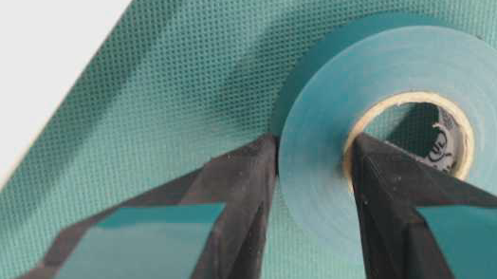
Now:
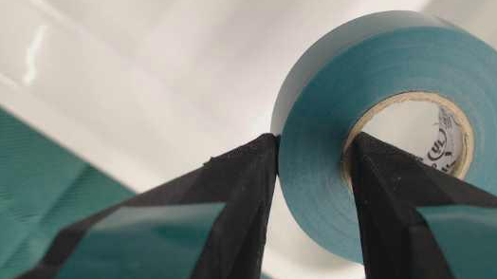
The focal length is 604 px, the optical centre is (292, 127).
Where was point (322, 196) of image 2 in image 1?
moved
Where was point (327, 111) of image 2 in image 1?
moved
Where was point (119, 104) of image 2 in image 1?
out of view
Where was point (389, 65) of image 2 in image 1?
moved
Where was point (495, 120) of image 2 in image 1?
moved
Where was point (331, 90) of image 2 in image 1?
moved
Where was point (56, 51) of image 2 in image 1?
out of view
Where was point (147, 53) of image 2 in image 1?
out of view
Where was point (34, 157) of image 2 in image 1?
out of view
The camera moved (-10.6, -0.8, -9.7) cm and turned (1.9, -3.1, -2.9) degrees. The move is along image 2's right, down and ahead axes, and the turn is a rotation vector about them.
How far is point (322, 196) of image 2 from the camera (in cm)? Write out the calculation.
Match in image 1: it moved, so can't triangulate
Depth by eye ~ 13.8 cm
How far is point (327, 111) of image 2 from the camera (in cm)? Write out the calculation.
Match in image 1: it moved, so can't triangulate
Depth by eye ~ 13.0 cm
